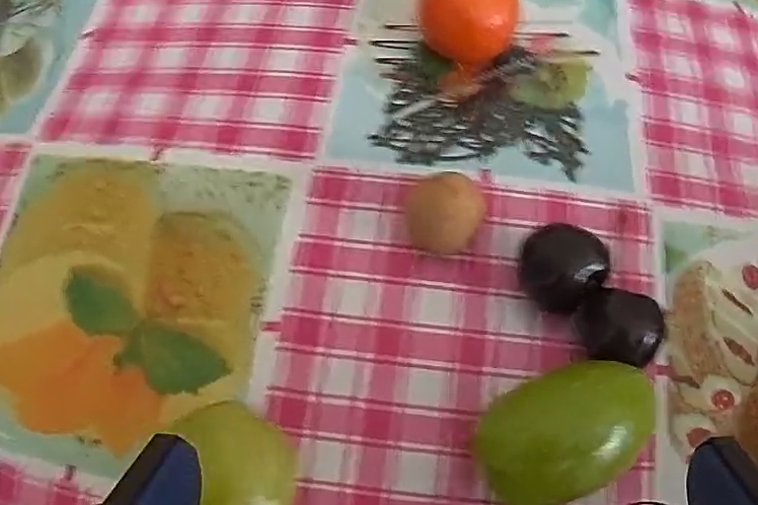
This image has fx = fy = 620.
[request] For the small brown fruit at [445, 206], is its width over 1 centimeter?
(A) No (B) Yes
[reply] (B) Yes
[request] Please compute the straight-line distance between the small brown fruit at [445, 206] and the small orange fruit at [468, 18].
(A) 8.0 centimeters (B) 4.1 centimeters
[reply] (A) 8.0 centimeters
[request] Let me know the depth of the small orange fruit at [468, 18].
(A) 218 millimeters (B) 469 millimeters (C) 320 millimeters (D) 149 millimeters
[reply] (A) 218 millimeters
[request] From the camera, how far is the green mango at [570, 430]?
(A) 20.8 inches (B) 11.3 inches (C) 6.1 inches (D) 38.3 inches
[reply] (C) 6.1 inches
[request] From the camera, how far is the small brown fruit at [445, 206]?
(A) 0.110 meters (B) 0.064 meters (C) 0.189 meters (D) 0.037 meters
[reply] (C) 0.189 meters
